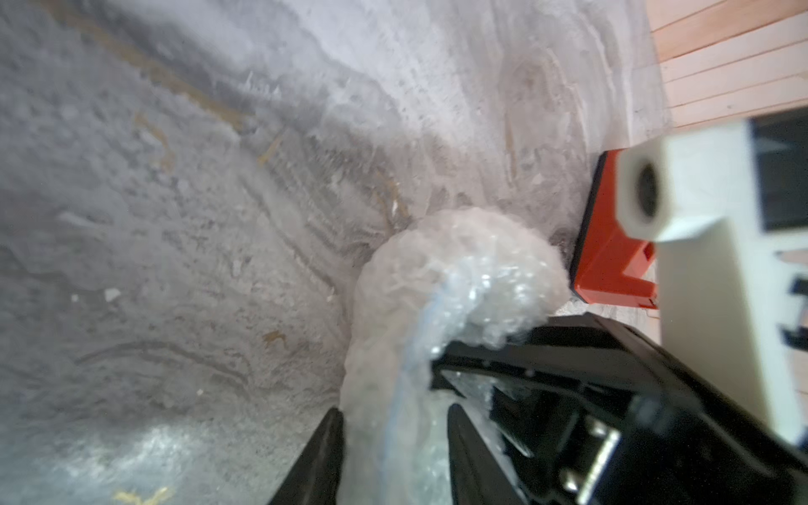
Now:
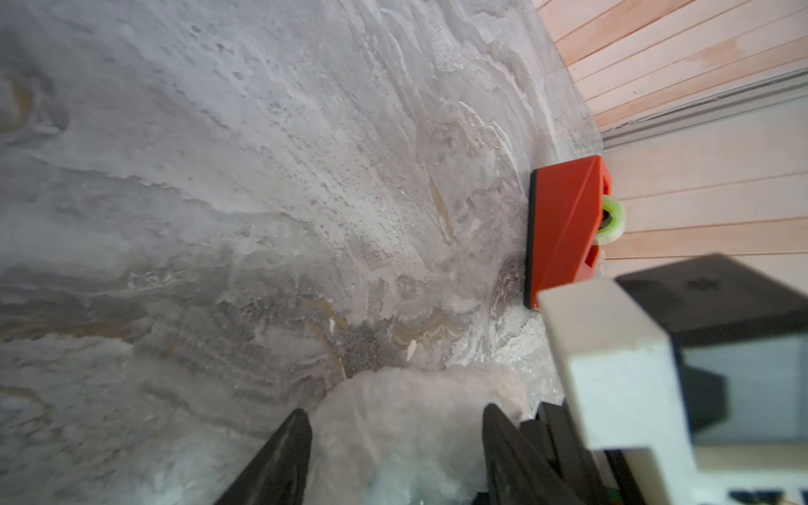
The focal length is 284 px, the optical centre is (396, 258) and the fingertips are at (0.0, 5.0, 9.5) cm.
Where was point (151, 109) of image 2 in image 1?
out of view
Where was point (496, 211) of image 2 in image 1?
[559, 176]
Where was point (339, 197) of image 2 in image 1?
[424, 89]
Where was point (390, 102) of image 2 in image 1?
[485, 20]
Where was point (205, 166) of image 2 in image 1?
[323, 5]
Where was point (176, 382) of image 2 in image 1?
[265, 188]
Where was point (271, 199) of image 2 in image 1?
[368, 63]
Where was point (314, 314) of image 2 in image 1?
[382, 189]
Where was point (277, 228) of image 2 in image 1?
[368, 92]
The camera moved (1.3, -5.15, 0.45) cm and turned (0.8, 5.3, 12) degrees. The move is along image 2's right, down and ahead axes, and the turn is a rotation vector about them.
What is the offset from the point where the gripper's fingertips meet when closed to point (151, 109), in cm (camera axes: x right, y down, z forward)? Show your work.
In image 1: out of view, so can't triangulate
Depth ≈ 9.5 cm
Right of the camera ≈ -8.3 cm
Down from the camera ≈ -4.7 cm
From the fingertips = (right, down, depth) - fingertips = (-8.3, -4.7, 9.5) - (0.0, 5.0, 9.5) = (-8.3, -9.7, 0.0) cm
If I closed now, would that point be between the fingertips? no
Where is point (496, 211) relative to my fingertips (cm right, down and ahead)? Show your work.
In image 1: (559, 176)
Lens distortion: small
With the camera's turn undone = (559, 176) rotated by (-0.8, -5.3, -12) degrees = (506, 156)
Shift in y = 156 - 211 = -55 px
Pixels from centre = 156 - 258 = -102 px
Depth = (focal length × move down - pixels from centre × move ahead) / shift = (284 × (-5.15) - (-102) × 0.45) / (-55) = (-1462.6 - (-45.9)) / (-55) = -1416.7 / (-55) = 25.8 cm
Right of the camera ≈ 9.1 cm
Down from the camera ≈ -3.9 cm
From the fingertips = (right, down, depth) - fingertips = (9.1, -3.9, 25.8) - (0.0, 5.0, 9.5) = (9.1, -8.9, 16.3) cm
If I closed now, would that point be between the fingertips? no
